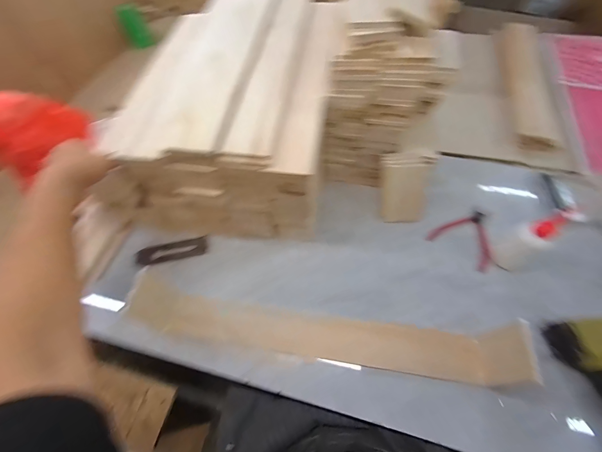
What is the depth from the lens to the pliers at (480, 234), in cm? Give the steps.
Edges: (427, 233), (488, 269)
True span across the view ≈ 14.9 cm
Span in pixels = √((488 − 427)² + (269 − 233)²) = 71 px
Focal length ≈ 280 px
Distance from the camera = focal length × true span / span in pixels = 280 × 14.9 / 71 = 58.8 cm
